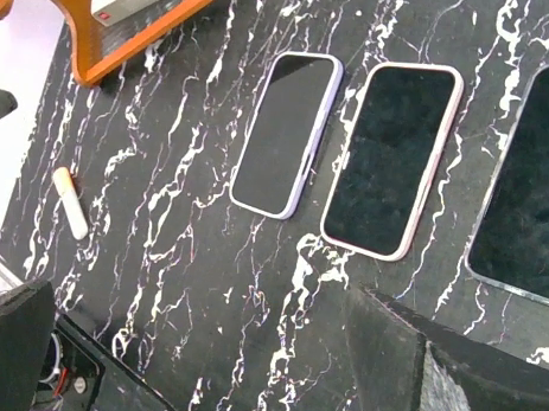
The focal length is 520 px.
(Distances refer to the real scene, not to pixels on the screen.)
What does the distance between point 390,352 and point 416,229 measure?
298 millimetres

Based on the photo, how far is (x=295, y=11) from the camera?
20.16 inches

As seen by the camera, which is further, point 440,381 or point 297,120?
point 297,120

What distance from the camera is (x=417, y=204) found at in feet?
1.275

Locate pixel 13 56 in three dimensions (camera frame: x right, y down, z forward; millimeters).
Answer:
(-414, -237, 786)

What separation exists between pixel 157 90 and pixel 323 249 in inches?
12.20

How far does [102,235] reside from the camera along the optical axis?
63.1 cm

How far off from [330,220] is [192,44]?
29.5cm

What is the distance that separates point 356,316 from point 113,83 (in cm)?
62.0

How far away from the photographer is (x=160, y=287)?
550 millimetres

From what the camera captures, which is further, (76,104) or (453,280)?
(76,104)

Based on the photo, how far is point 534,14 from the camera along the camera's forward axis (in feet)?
1.249

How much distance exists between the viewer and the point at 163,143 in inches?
23.35

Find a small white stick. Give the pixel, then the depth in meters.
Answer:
(71, 201), 0.670 meters

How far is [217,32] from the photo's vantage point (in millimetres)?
573

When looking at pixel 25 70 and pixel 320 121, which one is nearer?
pixel 320 121

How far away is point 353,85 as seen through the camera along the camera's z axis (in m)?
0.455

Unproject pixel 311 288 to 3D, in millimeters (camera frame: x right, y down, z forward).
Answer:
(30, 71, 440)
